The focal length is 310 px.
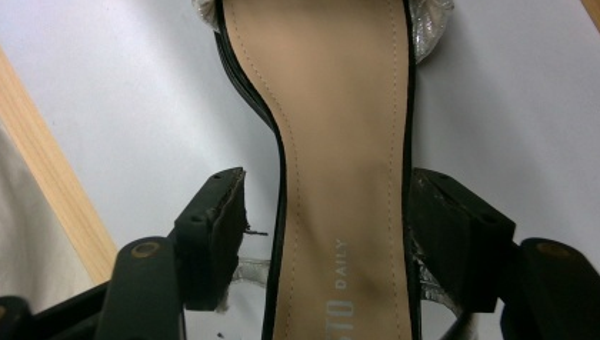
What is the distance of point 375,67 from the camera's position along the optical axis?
5.04 inches

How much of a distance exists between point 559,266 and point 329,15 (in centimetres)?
11.6

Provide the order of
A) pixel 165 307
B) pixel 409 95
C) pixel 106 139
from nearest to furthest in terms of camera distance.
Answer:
pixel 165 307 < pixel 409 95 < pixel 106 139

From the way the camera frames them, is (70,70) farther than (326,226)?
Yes

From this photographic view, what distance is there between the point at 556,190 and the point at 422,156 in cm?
6.4

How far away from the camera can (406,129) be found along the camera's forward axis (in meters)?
0.123

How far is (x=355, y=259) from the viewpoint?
0.104 meters

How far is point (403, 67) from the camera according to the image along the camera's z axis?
0.128m

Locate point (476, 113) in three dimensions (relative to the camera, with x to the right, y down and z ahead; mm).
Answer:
(82, -26, 143)

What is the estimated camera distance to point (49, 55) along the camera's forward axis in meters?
0.150

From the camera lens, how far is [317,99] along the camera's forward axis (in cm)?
12.4

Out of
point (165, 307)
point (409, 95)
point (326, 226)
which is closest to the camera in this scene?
point (165, 307)

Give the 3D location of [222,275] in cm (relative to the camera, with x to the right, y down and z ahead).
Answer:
(-1.9, 2.6, 7.6)

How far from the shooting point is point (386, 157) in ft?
0.362

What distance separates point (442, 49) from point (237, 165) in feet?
0.360

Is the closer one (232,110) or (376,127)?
(376,127)

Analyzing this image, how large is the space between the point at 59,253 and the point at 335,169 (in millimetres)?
150

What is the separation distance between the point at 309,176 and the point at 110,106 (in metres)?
0.107

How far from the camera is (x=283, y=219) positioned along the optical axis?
4.33 inches

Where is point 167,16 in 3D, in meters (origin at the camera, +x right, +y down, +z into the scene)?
(-0.063, -0.074, 0.148)

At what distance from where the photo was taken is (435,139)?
0.474 ft

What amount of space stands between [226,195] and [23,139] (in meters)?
0.136

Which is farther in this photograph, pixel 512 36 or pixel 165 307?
pixel 512 36
